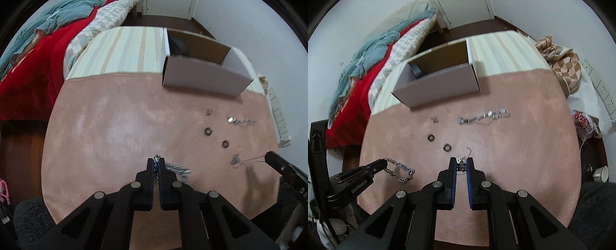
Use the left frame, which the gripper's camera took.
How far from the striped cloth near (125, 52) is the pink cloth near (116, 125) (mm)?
201 mm.

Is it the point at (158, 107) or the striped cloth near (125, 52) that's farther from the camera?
The striped cloth near (125, 52).

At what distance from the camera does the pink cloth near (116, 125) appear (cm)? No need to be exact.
18 cm.

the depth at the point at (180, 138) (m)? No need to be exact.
0.18 m.

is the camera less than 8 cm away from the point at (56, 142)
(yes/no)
No.

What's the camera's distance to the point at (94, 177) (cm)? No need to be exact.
15 cm.

